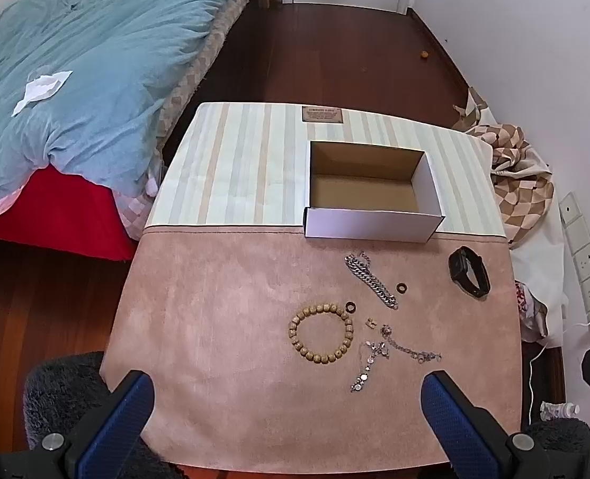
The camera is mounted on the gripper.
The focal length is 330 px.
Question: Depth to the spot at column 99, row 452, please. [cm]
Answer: 6.1

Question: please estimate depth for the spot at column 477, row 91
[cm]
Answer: 126.2

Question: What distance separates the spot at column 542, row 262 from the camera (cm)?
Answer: 72.8

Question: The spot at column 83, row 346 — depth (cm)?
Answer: 77.3

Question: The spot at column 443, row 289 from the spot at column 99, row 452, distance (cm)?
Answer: 43.5

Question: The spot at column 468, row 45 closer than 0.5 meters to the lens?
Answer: no

